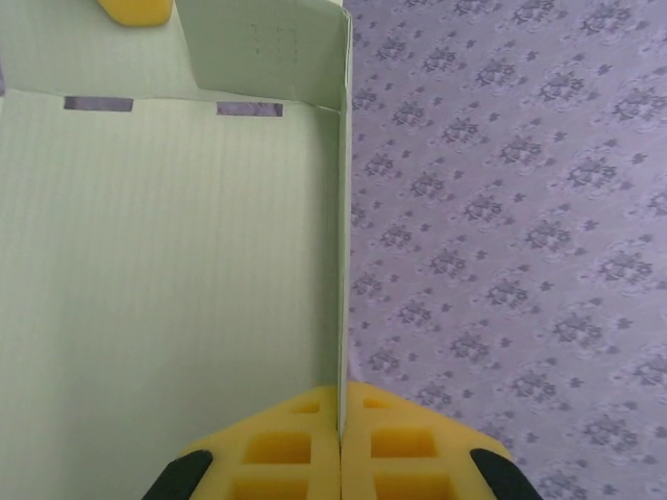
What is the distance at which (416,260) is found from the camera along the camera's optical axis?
59.0cm

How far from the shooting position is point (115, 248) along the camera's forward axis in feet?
0.384

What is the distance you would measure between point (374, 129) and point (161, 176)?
56.0 centimetres

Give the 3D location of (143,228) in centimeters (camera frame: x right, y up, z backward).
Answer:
(-5.6, 0.6, -11.8)

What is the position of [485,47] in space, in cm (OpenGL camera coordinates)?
(20.9, 28.2, -56.1)

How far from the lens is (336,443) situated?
6.6 cm

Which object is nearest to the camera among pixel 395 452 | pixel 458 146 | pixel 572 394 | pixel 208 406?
pixel 395 452

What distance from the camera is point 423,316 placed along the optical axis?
0.578m

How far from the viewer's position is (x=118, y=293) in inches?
4.55

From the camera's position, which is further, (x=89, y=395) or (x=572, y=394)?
(x=572, y=394)

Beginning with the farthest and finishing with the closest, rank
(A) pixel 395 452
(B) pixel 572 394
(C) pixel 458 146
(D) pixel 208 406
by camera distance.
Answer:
(C) pixel 458 146 → (B) pixel 572 394 → (D) pixel 208 406 → (A) pixel 395 452

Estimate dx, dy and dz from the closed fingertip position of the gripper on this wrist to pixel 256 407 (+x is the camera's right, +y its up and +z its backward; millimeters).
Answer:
(-22, -8, -18)

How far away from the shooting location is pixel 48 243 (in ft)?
0.380

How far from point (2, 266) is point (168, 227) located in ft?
0.153

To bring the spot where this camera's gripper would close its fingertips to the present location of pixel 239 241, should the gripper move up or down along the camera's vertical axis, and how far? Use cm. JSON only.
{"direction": "up", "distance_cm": 3.8}

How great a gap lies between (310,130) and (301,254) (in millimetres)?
38

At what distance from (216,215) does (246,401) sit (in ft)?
0.176

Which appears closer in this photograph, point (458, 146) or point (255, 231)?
point (255, 231)

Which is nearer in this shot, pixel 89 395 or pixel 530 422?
pixel 89 395

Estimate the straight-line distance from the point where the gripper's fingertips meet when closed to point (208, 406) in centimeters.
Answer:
4.0

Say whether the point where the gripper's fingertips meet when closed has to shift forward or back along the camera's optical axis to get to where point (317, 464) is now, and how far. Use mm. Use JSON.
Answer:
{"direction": "back", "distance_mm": 32}

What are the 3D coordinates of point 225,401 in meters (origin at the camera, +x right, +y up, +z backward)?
(-0.030, -0.042, -0.111)

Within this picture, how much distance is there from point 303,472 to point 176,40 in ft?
0.378

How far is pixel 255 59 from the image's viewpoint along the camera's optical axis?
0.114m

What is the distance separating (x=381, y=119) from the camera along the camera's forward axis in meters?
0.637

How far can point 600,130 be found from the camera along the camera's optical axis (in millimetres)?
481
